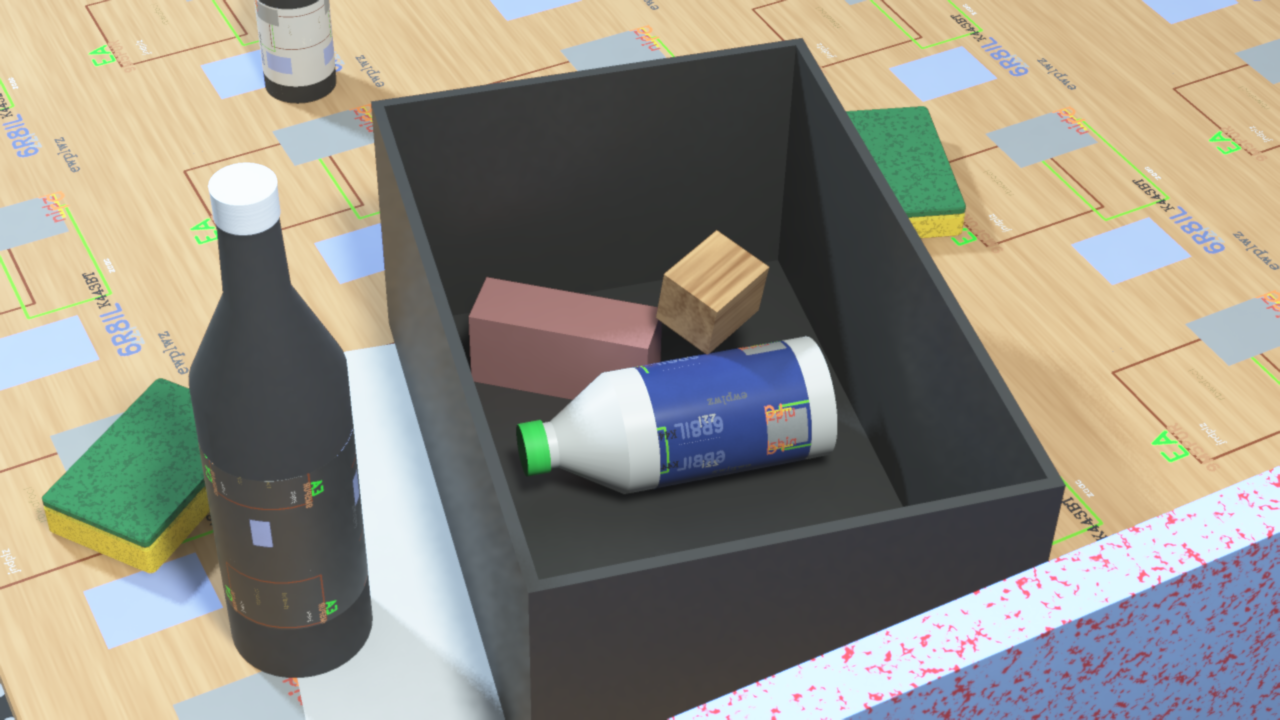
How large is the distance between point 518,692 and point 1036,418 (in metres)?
0.40

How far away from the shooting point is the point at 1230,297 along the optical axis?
4.475 ft

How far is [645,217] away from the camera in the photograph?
1.32 metres

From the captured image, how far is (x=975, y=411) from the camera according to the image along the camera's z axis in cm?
108.3

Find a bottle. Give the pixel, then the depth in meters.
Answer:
(691, 419), 1.183 meters

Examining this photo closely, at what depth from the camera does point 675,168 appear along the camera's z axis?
4.271 feet

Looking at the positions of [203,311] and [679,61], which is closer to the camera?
[679,61]

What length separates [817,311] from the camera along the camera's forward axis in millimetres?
1313

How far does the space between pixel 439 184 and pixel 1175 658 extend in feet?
2.38

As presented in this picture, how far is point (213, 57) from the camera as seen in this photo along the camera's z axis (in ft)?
5.03

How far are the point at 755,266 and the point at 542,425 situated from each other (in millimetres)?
151

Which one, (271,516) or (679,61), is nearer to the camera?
(271,516)

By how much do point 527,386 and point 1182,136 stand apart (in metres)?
0.52

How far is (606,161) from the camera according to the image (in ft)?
4.21

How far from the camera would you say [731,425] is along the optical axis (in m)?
1.19

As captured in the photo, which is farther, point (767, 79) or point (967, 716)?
point (767, 79)

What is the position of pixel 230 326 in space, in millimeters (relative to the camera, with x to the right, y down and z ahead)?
(-189, -15, 984)

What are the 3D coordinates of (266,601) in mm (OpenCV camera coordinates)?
(-190, 123, 1083)
